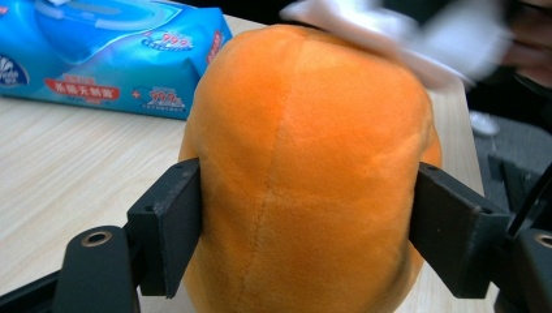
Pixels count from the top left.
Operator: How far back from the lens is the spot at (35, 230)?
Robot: about 17.2 cm
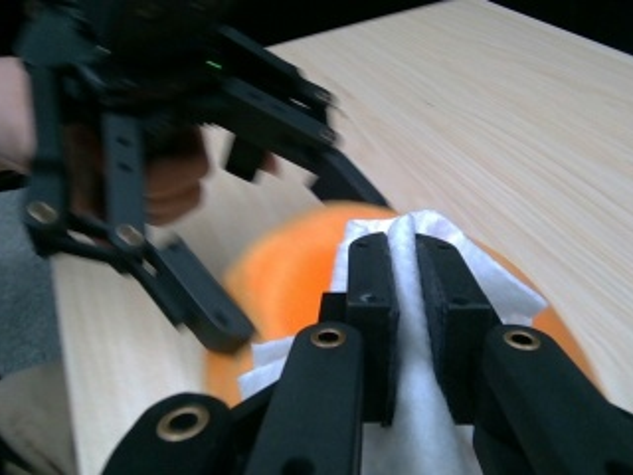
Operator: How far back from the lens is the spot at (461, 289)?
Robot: about 7.7 cm
